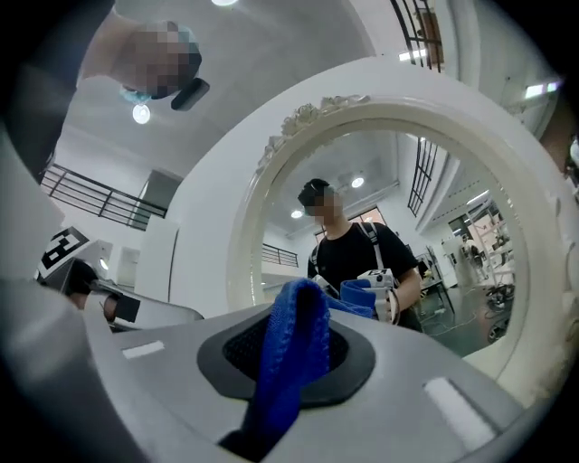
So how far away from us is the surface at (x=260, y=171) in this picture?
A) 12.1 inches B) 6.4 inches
A
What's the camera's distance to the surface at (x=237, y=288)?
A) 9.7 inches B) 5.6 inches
A
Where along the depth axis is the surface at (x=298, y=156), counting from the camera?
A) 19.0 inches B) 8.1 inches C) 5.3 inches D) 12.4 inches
D
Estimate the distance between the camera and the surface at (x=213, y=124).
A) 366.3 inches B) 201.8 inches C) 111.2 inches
C
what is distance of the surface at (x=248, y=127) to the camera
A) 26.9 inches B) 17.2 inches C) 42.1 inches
A
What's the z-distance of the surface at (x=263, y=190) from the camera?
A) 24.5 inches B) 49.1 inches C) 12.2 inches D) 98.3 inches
C
